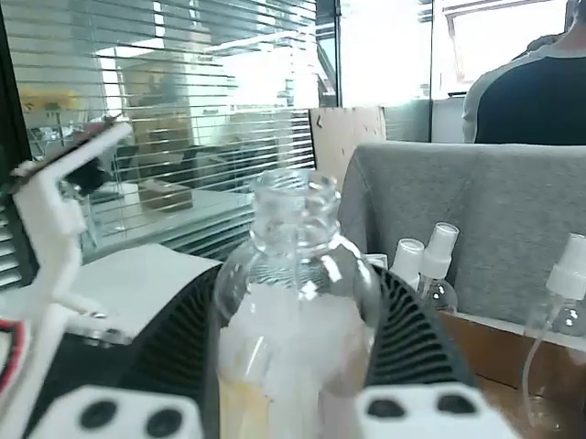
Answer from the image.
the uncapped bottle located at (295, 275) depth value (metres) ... 0.103
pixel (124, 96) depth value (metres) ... 0.831
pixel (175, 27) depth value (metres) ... 0.891
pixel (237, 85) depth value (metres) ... 1.048
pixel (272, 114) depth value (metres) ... 1.162
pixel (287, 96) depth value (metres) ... 1.196
